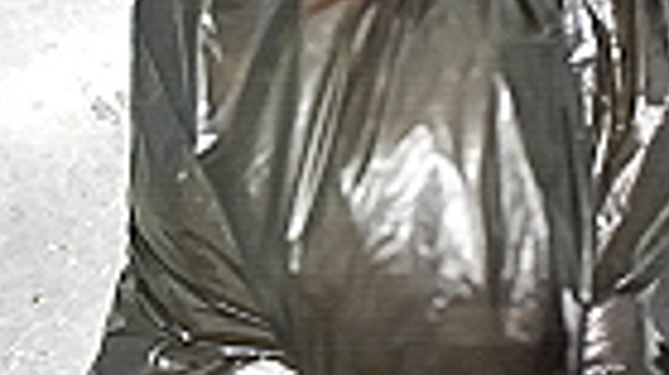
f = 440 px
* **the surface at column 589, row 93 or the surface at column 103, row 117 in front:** the surface at column 589, row 93
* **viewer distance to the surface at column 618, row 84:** 12.9 centimetres
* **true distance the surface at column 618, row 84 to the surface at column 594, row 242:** 4.9 centimetres
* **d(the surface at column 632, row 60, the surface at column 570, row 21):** 2.2 centimetres
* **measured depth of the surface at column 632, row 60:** 12.9 centimetres
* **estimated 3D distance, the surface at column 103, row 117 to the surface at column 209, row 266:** 64.5 centimetres
